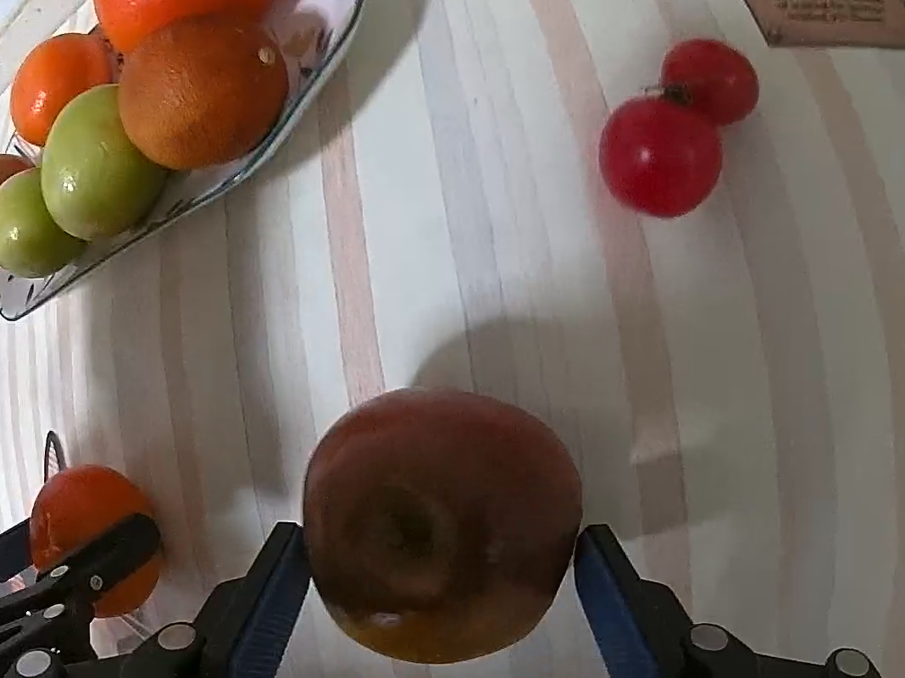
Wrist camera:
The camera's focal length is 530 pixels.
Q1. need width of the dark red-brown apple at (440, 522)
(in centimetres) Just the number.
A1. 5.7

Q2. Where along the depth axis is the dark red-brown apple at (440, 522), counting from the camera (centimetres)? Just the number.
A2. 9.2

